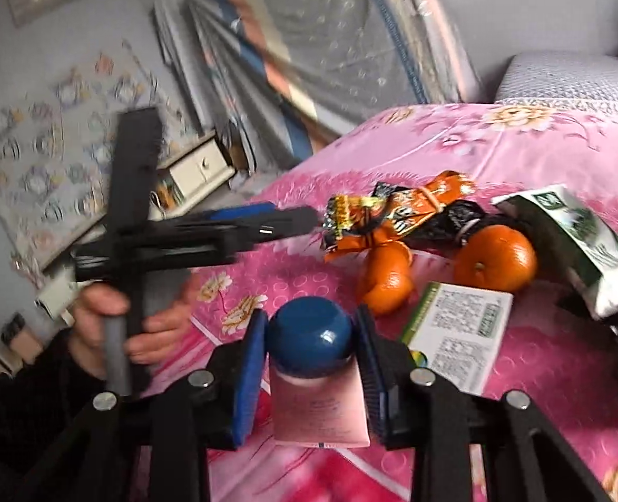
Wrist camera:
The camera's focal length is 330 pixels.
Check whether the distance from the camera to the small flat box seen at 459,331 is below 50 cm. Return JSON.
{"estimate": true}
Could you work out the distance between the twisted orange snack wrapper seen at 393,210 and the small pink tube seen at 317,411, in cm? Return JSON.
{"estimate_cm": 19.2}
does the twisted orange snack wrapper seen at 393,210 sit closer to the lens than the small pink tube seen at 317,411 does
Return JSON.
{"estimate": false}
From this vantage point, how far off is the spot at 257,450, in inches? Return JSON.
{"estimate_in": 7.6}
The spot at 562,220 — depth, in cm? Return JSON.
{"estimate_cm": 20.5}
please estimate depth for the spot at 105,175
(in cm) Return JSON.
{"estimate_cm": 203.8}
